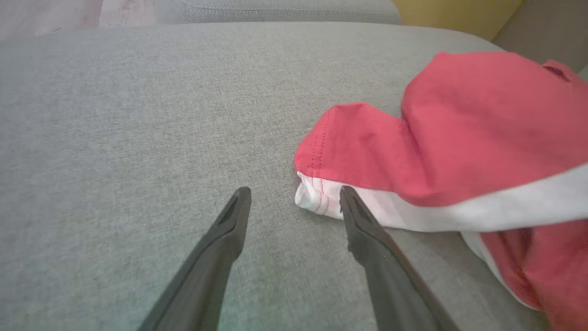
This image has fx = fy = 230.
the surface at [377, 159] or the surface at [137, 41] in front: the surface at [377, 159]
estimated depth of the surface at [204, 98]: 6.3 inches
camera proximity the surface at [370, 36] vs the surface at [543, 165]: the surface at [543, 165]
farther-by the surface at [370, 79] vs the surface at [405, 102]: 3.0 inches
